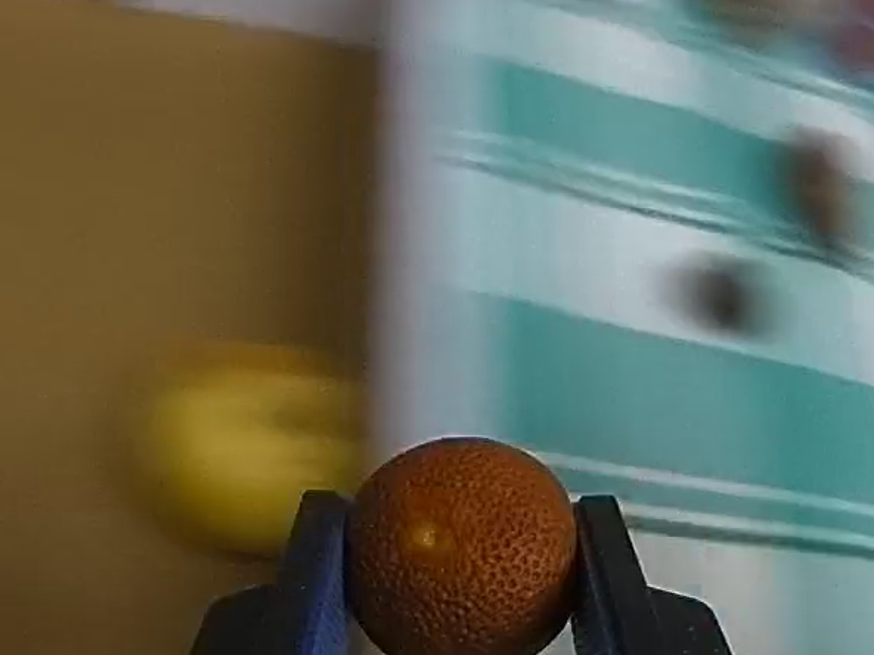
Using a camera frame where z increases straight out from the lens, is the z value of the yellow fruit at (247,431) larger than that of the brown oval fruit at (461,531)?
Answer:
Yes.
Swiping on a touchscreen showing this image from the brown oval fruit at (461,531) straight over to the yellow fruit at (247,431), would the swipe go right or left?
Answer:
Left.
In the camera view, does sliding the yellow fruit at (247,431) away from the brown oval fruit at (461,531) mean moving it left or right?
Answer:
Left.
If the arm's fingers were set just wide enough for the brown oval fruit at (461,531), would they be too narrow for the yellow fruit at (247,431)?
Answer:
Yes.
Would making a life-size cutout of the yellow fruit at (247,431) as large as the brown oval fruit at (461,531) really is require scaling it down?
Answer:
Yes.
